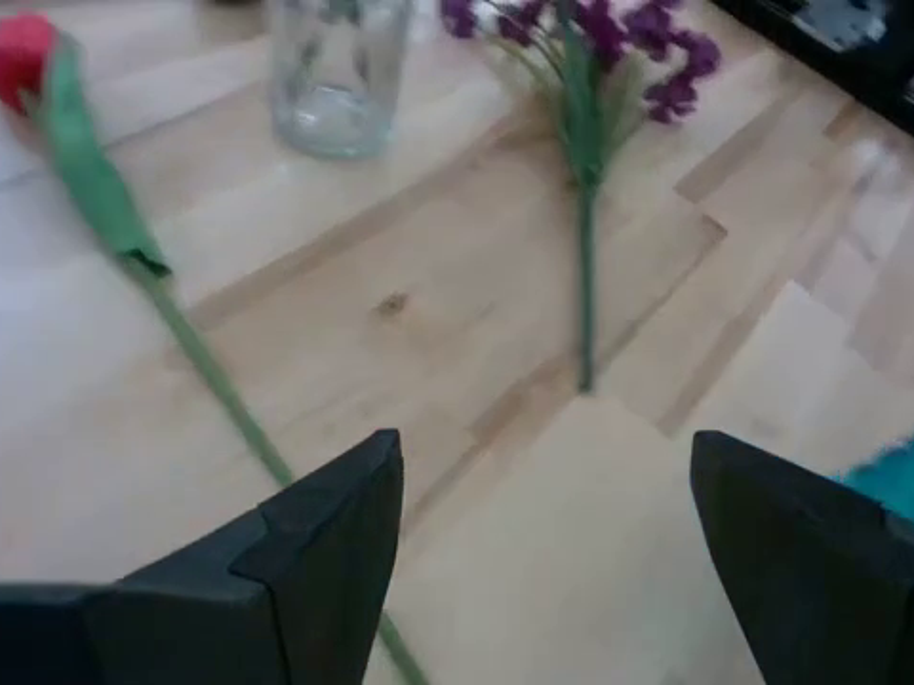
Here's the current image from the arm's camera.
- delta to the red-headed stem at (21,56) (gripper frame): 204 mm left, 83 mm up and 178 mm forward
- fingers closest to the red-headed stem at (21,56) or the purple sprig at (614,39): the red-headed stem
